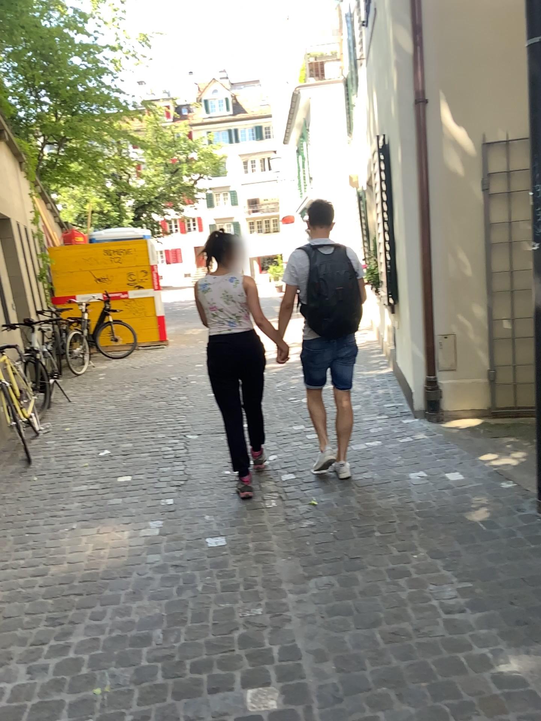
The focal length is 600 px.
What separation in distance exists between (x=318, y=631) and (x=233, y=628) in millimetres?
336

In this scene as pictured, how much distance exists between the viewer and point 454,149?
4574 millimetres

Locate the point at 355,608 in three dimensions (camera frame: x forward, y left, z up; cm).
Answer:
(248, -34, -103)

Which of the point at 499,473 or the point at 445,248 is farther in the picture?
the point at 445,248

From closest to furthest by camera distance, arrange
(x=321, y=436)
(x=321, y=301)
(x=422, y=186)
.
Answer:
1. (x=321, y=301)
2. (x=321, y=436)
3. (x=422, y=186)

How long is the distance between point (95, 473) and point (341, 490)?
1.82m

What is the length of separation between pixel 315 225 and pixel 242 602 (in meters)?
2.13

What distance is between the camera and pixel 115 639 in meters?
2.38

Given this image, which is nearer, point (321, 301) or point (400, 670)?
point (400, 670)

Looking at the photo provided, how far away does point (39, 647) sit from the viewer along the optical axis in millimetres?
2359

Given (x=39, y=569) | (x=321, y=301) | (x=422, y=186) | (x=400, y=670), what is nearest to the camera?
(x=400, y=670)

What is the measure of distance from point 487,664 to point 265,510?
5.54 ft

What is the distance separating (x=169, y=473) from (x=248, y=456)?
0.69 metres

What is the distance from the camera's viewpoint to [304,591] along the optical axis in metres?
2.63

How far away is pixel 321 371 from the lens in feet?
12.4

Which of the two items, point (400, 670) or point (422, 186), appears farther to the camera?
point (422, 186)

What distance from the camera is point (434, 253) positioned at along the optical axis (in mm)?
4738

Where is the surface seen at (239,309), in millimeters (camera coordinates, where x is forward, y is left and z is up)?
(3781, 201, 304)

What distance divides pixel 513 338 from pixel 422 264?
913 mm

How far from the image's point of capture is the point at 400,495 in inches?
140

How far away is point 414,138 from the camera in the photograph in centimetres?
460

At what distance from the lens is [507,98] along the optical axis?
4.42 metres

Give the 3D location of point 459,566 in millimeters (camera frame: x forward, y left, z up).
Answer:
(2711, -843, -934)
